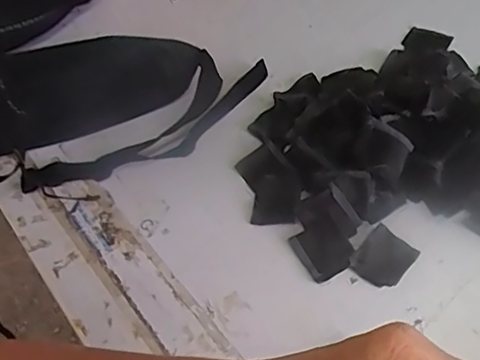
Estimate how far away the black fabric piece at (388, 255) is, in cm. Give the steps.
Edge pixels: (399, 237), (365, 281)
Physical size ≈ 5.2 cm
Size in pixels = √((399 - 365)² + (281 - 237)²) = 56 px
Focal length ≈ 530 px
Depth = focal length × physical size / size in pixels = 530 × 5.2 / 56 = 49.2 cm
